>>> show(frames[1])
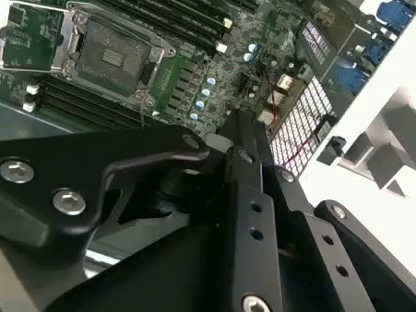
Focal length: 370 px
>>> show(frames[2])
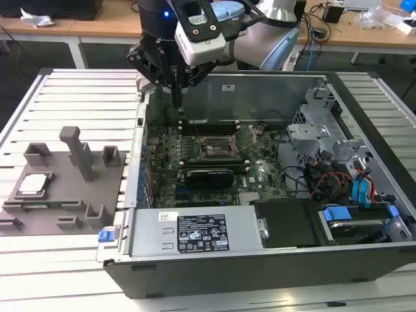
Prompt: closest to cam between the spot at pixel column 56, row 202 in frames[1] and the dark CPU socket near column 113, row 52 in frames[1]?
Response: spot at pixel column 56, row 202 in frames[1]

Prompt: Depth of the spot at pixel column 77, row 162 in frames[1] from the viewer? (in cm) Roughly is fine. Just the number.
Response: 8

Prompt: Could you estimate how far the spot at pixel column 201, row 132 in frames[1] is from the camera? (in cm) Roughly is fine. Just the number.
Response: 38

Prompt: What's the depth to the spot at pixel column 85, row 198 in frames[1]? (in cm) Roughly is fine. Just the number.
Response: 7

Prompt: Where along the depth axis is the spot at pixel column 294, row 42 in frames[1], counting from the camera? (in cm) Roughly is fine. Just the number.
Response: 33

